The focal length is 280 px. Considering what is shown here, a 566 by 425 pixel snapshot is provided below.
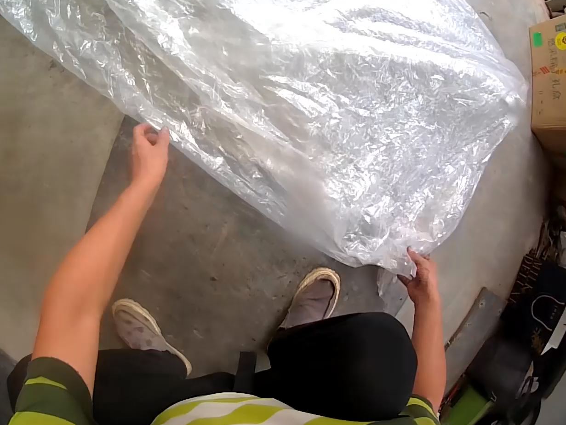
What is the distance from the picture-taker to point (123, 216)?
356 millimetres

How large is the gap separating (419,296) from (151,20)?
80.8 cm

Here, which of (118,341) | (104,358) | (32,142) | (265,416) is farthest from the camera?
(118,341)

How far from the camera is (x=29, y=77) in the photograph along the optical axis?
0.445m

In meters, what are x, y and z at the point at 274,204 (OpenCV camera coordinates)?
(-0.017, -0.017, 0.592)

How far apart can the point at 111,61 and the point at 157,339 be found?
673mm

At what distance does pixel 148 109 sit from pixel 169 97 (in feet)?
0.169

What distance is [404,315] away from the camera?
0.729 m

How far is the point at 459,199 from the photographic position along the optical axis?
0.623m

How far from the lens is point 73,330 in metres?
0.226

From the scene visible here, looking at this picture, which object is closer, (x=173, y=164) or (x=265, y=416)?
(x=265, y=416)

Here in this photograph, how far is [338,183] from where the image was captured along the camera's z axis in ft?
2.018

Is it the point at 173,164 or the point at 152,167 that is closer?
the point at 152,167

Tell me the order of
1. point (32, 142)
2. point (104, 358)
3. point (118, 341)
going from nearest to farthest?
point (104, 358) → point (32, 142) → point (118, 341)

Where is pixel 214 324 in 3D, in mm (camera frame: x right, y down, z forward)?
(-159, 278, 645)

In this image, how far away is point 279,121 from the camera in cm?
57.0

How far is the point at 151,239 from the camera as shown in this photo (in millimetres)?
581

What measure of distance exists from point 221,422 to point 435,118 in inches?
30.38

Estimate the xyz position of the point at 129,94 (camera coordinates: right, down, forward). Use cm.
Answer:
(-31.6, -25.4, 49.5)

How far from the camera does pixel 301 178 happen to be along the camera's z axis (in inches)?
23.48

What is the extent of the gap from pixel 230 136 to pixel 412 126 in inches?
17.80

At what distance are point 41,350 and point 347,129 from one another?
0.661 m
